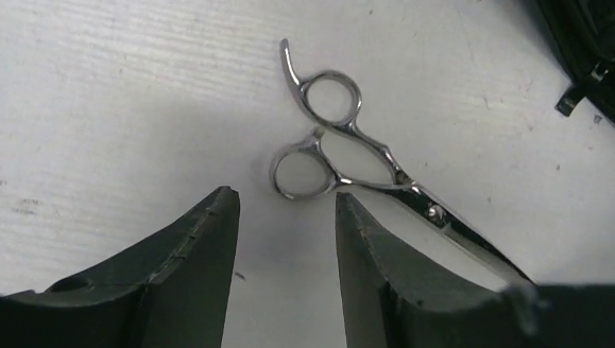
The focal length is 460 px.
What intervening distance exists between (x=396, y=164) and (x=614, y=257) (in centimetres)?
13.2

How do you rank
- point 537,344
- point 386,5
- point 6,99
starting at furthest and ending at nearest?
point 386,5 > point 6,99 > point 537,344

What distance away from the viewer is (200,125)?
0.184 meters

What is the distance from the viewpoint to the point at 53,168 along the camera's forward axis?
0.174 m

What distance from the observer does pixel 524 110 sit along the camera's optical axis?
215 mm

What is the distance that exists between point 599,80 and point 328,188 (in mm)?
138

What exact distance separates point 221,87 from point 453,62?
0.103m

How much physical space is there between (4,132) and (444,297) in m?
0.170

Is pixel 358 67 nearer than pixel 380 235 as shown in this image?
No

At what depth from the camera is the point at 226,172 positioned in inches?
7.45

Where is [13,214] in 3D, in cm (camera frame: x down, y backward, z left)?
(1.6, -17.4, 11.3)

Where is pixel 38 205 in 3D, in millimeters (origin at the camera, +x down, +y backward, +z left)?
(12, -175, 104)

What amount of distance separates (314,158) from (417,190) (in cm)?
4.9

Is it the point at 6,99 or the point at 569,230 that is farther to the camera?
the point at 569,230

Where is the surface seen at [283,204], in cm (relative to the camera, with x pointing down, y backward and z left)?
(1.3, -19.6, 1.0)

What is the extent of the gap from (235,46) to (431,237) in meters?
0.122

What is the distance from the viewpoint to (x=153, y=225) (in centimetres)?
18.6

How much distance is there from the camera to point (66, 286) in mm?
74

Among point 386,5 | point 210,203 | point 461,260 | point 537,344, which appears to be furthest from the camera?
point 461,260

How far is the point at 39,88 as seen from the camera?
169 millimetres

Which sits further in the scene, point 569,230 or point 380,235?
point 569,230

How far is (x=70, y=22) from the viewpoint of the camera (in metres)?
0.168

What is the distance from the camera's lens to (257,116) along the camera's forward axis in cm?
18.9
